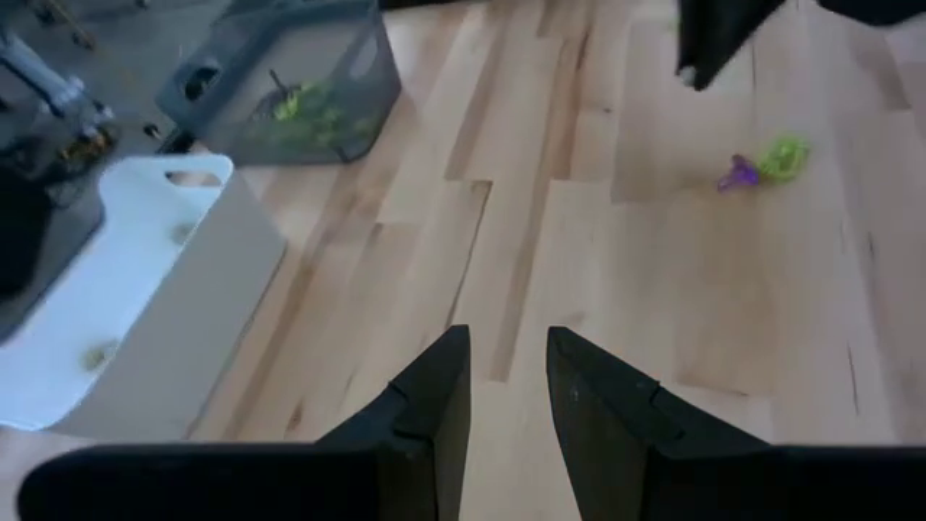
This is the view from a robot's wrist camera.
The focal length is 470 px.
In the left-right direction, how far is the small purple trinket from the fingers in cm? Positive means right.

16.7

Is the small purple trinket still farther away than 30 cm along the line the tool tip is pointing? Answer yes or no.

no

